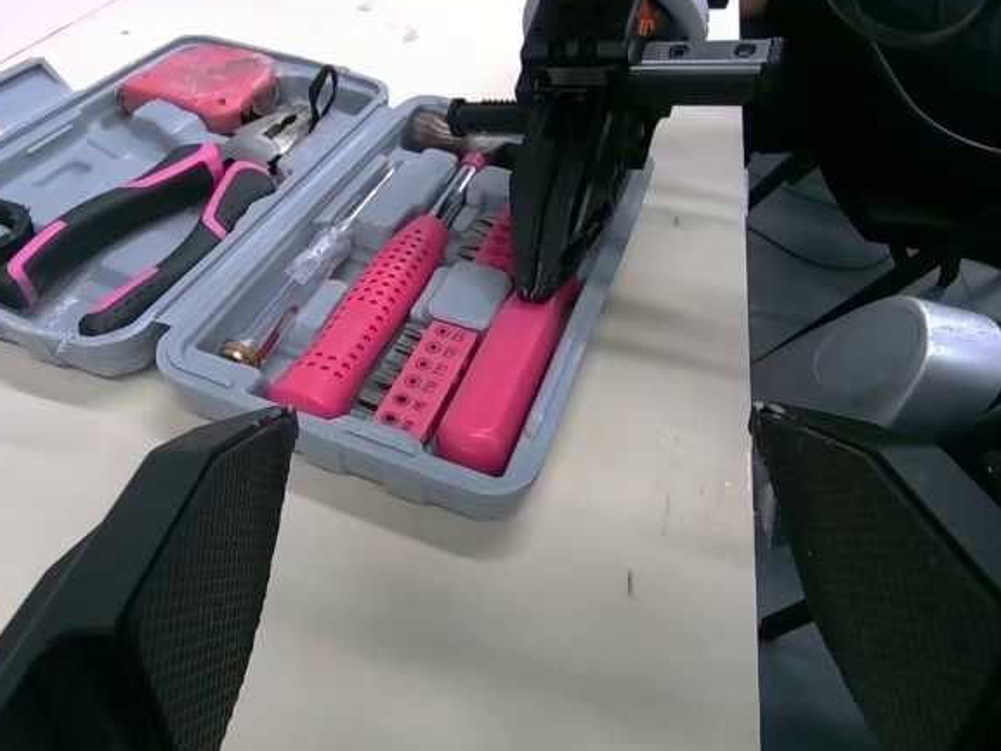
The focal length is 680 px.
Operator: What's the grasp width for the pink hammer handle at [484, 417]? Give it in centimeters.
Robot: 2.2 centimeters
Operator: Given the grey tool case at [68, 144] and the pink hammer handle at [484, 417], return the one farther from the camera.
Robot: The grey tool case
